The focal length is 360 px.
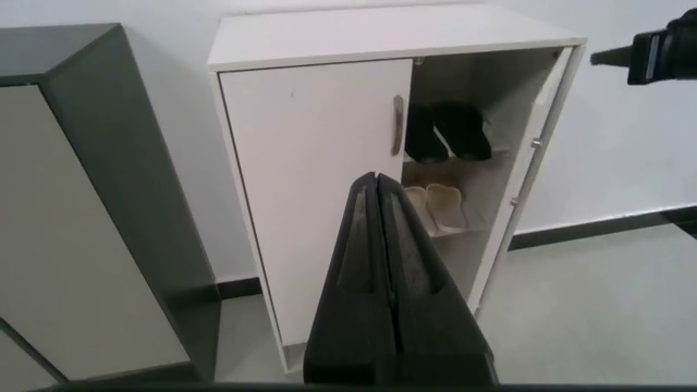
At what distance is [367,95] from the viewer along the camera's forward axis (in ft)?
1.538

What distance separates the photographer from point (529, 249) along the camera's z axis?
1134 millimetres

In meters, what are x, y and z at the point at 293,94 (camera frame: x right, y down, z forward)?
(-0.068, -0.135, 0.447)

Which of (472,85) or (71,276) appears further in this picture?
(472,85)

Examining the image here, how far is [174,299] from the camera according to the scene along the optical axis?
68.4cm

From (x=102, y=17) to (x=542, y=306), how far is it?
1214mm

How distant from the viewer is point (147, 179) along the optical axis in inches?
24.76

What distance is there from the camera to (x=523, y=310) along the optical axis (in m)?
0.988

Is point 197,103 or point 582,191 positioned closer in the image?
point 197,103

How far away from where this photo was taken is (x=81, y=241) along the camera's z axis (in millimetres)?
516

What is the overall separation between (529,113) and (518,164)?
0.091 m

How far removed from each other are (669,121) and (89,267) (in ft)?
4.660

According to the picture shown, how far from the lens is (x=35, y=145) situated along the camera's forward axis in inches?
16.67

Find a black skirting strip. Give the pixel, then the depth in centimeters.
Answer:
[610,227], 121.0 centimeters

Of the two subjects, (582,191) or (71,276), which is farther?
(582,191)

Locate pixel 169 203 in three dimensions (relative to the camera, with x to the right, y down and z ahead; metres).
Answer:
(-0.364, 0.003, 0.722)

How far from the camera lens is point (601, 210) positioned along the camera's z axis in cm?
119.9

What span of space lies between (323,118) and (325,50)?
0.276 feet
